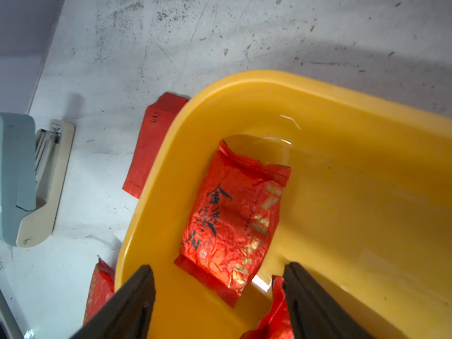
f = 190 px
> How long is the red pouch at (233, 221) in actual size, in centimetres? A rough figure will do.
9 cm
> I'm wondering whether the red pouch at (233, 221) is less wide than 10 cm. Answer yes or no.
Yes
> Camera distance of the red pouch at (233, 221), in centimetres? A rough figure will do.
13 cm
> Guess how far the plain yellow storage box at (385, 224) is from the lens. [centimetres] A rough figure will do.
11 cm
